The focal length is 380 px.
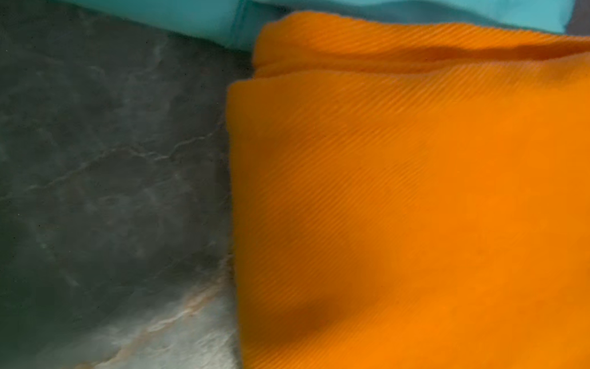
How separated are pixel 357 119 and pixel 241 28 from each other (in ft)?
0.154

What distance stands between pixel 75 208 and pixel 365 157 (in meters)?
0.088

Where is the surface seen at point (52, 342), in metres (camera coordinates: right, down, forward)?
(-0.073, 0.046, 0.126)

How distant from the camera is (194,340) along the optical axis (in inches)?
5.41

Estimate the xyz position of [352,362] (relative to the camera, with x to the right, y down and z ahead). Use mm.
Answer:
(18, 52, 114)

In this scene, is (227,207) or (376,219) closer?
(376,219)

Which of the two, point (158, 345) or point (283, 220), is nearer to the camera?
point (283, 220)

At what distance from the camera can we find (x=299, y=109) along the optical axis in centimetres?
10.4

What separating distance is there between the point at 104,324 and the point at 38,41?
0.259 ft

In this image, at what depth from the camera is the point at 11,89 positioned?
4.74 inches

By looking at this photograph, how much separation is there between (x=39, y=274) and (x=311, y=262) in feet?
0.264

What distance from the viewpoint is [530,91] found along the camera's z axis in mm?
114

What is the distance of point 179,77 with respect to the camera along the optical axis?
5.19 inches

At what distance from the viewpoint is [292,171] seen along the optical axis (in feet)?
0.347

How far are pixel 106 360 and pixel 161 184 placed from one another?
0.056m

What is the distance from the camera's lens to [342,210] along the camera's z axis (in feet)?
0.354

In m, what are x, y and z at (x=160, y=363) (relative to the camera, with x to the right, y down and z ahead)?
(-0.045, 0.058, 0.135)

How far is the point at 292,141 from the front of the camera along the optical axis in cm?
10.5

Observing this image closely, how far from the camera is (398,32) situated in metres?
0.113

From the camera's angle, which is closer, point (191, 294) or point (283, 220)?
point (283, 220)

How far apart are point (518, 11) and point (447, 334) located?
10.6 cm
